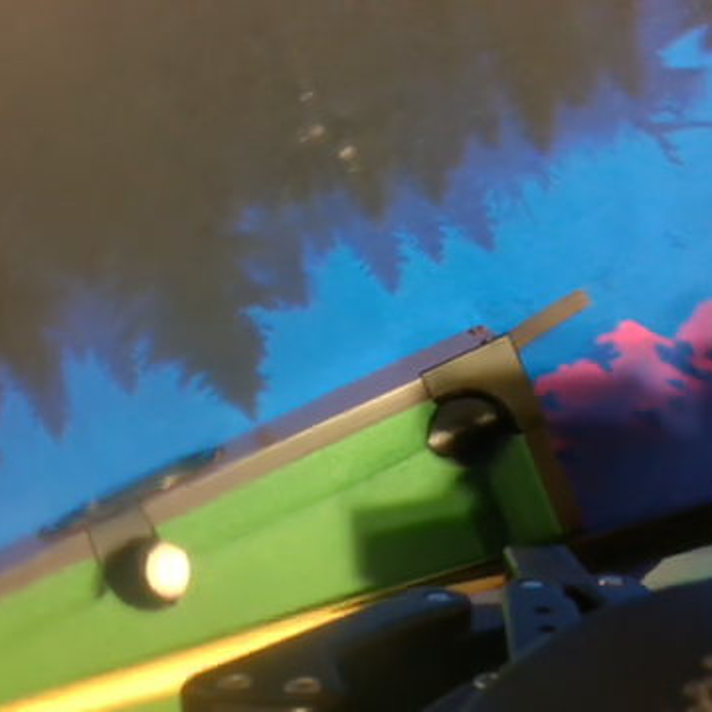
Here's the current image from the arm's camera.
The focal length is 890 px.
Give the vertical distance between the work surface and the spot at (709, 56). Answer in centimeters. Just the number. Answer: 0.0
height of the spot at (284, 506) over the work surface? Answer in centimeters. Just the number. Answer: 5.9
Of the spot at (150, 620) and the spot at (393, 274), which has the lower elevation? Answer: spot at (393, 274)
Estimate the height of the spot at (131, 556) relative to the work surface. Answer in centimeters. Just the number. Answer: 5.9
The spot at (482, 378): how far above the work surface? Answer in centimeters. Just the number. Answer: 6.9
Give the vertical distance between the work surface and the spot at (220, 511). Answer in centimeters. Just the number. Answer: 6.6
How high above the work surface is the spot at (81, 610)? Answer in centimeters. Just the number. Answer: 5.3
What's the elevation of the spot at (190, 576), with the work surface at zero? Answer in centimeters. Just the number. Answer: 5.0
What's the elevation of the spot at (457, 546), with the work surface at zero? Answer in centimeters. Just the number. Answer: 5.4
